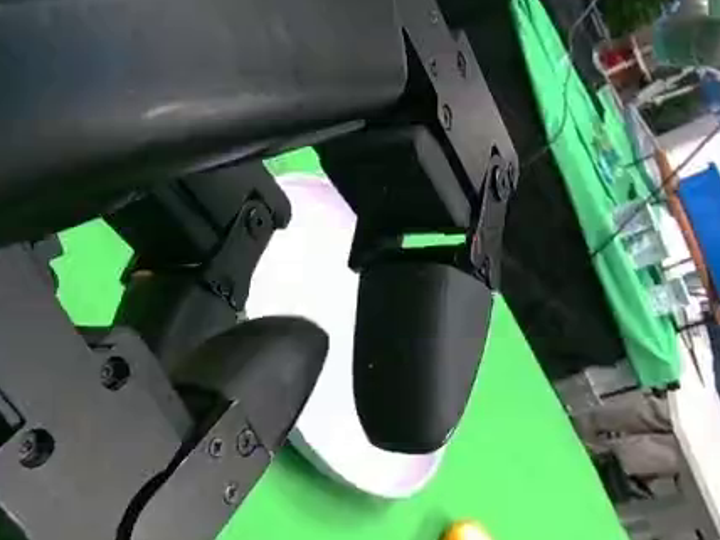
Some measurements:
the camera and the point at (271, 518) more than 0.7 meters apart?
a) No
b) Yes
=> a)
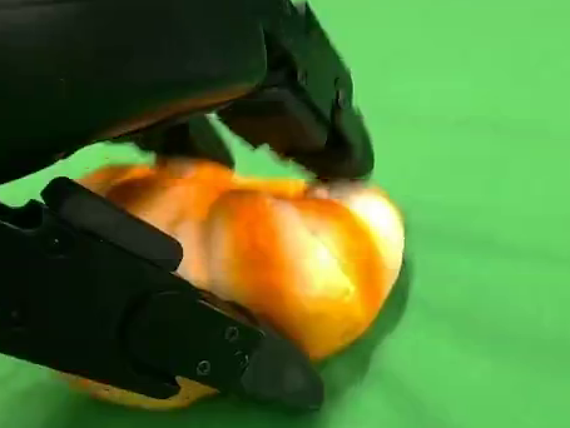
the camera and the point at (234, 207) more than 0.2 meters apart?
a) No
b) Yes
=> a)
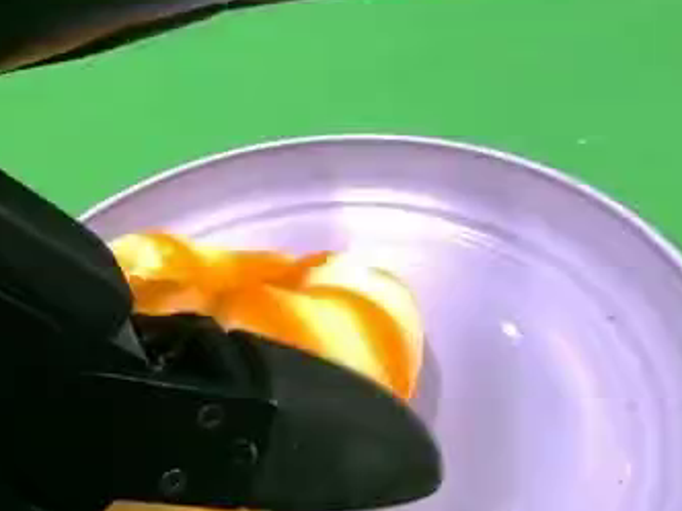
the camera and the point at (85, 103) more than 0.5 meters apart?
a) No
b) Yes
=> a)
